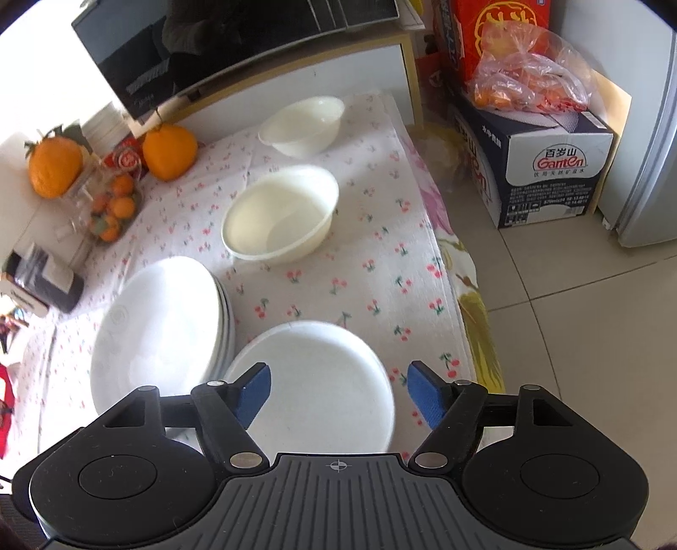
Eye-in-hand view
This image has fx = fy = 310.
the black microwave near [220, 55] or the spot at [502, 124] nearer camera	The black microwave near [220, 55].
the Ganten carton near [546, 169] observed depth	457 millimeters.
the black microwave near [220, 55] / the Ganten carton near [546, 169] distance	575 millimeters.
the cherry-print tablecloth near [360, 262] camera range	269 millimeters.
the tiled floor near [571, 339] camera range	456 millimeters.
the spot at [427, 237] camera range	259 millimeters.
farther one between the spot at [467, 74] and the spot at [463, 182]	The spot at [463, 182].
